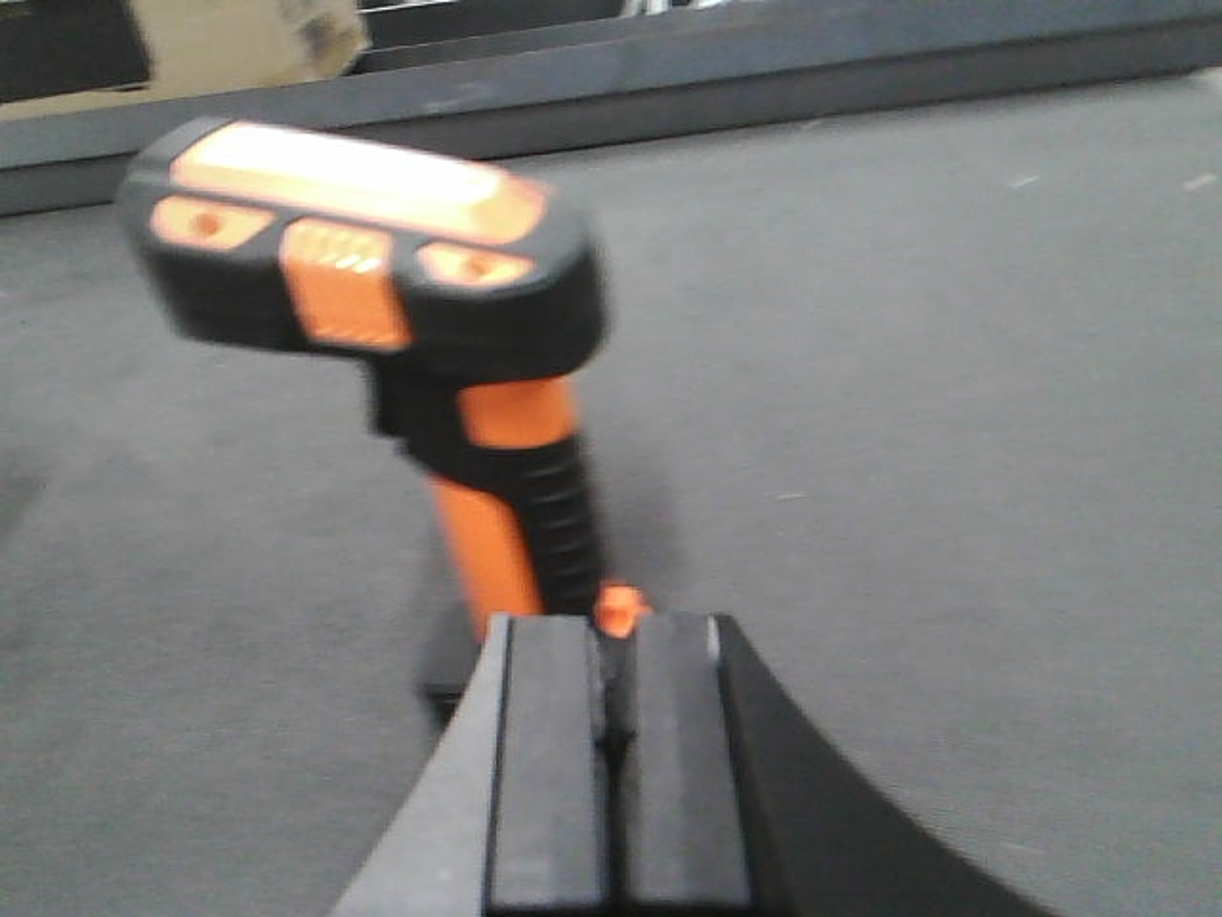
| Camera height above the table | 24.2 cm |
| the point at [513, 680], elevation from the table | 16.6 cm |
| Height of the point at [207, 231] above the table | 17.4 cm |
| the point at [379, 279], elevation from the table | 16.2 cm |
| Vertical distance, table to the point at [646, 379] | 0.0 cm |
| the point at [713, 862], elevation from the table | 16.5 cm |
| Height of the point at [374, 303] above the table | 15.7 cm |
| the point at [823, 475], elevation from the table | 0.0 cm |
